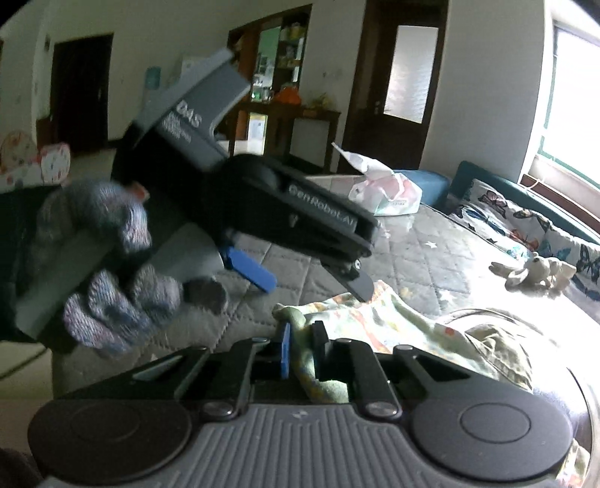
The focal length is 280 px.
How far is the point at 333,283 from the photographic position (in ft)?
0.998

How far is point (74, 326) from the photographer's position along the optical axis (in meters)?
0.092

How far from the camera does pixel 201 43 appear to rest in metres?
3.276

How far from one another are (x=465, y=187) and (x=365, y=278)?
1.768 metres

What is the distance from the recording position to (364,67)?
82.01 inches

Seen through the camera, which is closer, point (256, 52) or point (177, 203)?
point (177, 203)

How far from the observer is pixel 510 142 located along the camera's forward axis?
1.318 m

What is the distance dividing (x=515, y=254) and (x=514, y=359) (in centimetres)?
130.5

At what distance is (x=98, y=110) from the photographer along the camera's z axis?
313.0cm

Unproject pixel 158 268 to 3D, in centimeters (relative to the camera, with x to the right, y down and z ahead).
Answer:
(-7.2, 0.4, 12.9)

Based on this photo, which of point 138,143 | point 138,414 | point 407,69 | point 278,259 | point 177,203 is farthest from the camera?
point 407,69

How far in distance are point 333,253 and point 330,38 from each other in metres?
3.037

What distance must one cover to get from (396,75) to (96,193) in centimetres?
282.1

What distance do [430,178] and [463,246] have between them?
1.256 metres

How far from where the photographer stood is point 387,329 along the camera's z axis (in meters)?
0.237

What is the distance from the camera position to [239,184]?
0.126 meters

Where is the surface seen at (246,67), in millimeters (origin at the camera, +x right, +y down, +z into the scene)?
(-868, -3092, 3640)

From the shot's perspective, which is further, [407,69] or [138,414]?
[407,69]

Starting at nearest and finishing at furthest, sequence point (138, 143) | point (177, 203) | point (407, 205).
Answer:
point (138, 143) < point (177, 203) < point (407, 205)

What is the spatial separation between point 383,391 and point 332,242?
9.1 centimetres

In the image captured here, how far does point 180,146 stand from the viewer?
0.381 ft

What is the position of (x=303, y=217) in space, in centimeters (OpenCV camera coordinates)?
(0.2, -2.0, 13.2)

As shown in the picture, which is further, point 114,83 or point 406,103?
point 114,83
